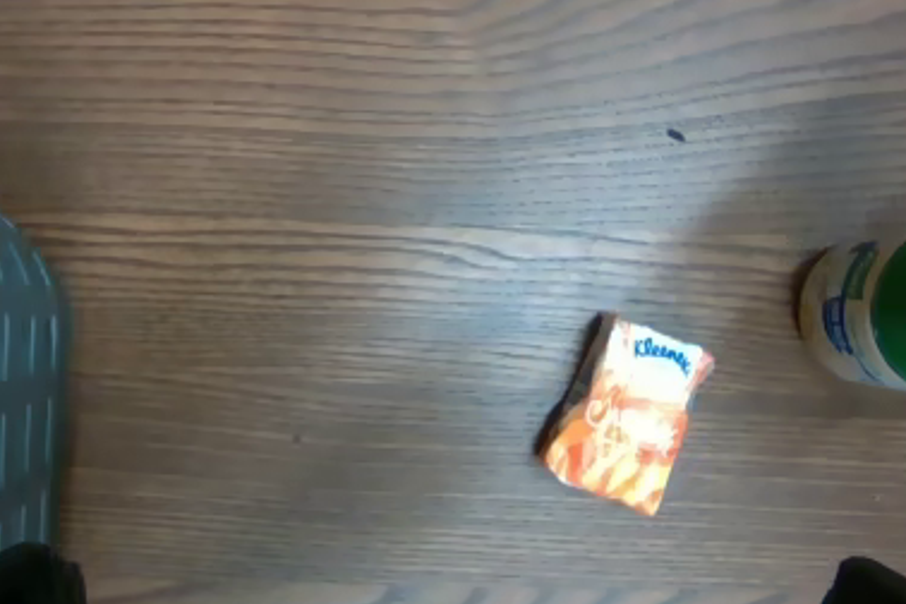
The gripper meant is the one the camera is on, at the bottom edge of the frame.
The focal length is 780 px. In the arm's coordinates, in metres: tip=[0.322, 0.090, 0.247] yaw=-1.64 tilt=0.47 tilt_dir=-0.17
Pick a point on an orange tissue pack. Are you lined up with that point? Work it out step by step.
Orange tissue pack: pixel (617, 432)
Spot straight below the gripper: (415, 399)
Error right in the picture ~ 0.084 m
Error up in the picture ~ -0.011 m
Picture right, in the arm's axes = (cos(yaw), sin(yaw)) = (cos(-1.64), sin(-1.64)) = (-0.069, -0.998)
Picture up, in the arm's axes = (-sin(yaw), cos(yaw)) = (0.998, -0.069)
Move = error right * picture right + error up * picture up = 0.084 * (-0.069, -0.998) + (-0.011) * (0.998, -0.069) = (-0.017, -0.083) m
New position = tip + move = (0.322, 0.090) + (-0.017, -0.083) = (0.305, 0.007) m
Distance to move = sqrt((-0.017)**2 + (-0.083)**2) = 0.085 m
Lined up (within 0.02 m)? 0.085 >= 0.02, so no
